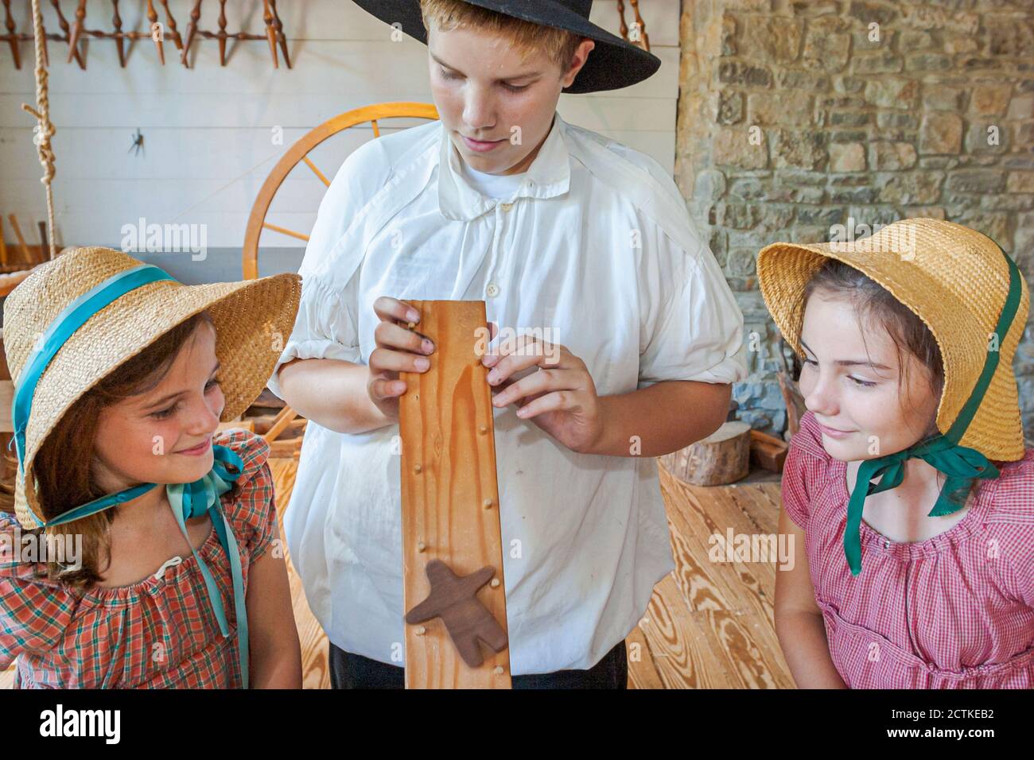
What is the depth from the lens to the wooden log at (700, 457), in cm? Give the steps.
Opposite edges: (666, 471), (750, 425)
Real size across the view ≈ 37.2 cm
Size in the image = √((750 − 666)² + (471 − 425)²) = 96 px
Focal length ≈ 840 px
Depth = focal length × real size ÷ size in the image = 840 × 37.2 ÷ 96 = 325.5 cm
